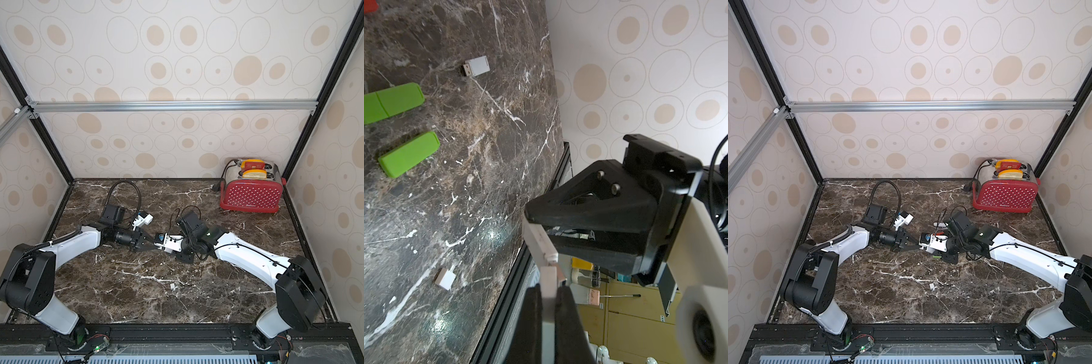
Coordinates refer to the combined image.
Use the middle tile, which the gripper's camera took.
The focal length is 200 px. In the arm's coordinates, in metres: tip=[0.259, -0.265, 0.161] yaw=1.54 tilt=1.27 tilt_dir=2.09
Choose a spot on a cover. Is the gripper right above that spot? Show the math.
Cover: at (548, 281)
Where the gripper would land: (547, 297)
Error right in the image ≈ -0.003 m
Error up in the image ≈ 0.008 m
Image right, in the arm's axes = (cos(yaw), sin(yaw)) = (cos(1.54), sin(1.54)) = (0.031, 1.000)
Image up, in the arm's axes = (-sin(yaw), cos(yaw)) = (-1.000, 0.031)
Move = error right × image right + error up × image up = -0.003 × (0.031, 1.000) + 0.008 × (-1.000, 0.031) = (-0.008, -0.003) m
New position = tip + move = (0.259, -0.265) + (-0.008, -0.003) = (0.251, -0.268) m
Distance to move = √((-0.008)² + (-0.003)²) = 0.009 m
Lined up (within 0.02 m)? 0.009 < 0.02, so yes
